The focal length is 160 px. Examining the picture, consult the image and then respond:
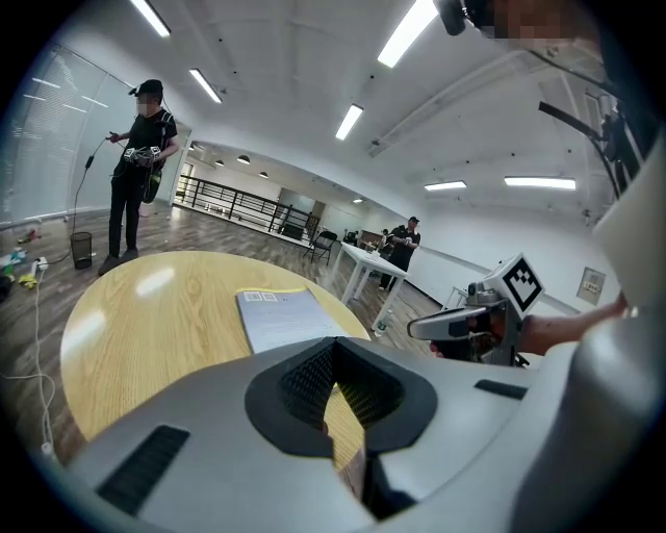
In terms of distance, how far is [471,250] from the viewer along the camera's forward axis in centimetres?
346.8

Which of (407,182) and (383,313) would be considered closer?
(383,313)

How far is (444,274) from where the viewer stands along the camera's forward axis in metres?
4.150

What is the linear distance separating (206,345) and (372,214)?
5.969 m

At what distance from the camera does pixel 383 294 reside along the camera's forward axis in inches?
125.47

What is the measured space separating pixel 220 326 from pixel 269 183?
570.0 cm

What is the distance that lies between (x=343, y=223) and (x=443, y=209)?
3.505 m

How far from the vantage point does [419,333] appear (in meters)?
0.193

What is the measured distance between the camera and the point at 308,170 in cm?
399.6

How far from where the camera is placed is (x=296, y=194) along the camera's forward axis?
4991 millimetres

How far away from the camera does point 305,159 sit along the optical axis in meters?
3.882

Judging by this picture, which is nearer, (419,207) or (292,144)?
(292,144)

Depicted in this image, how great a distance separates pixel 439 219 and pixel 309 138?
4768 mm

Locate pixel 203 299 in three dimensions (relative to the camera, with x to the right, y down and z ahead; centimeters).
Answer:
(-25.1, 6.9, 24.8)

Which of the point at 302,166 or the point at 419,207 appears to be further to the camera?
the point at 419,207

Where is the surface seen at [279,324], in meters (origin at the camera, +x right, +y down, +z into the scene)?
(-0.098, 0.109, 0.264)

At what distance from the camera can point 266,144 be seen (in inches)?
138.17

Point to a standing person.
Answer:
(141,156)
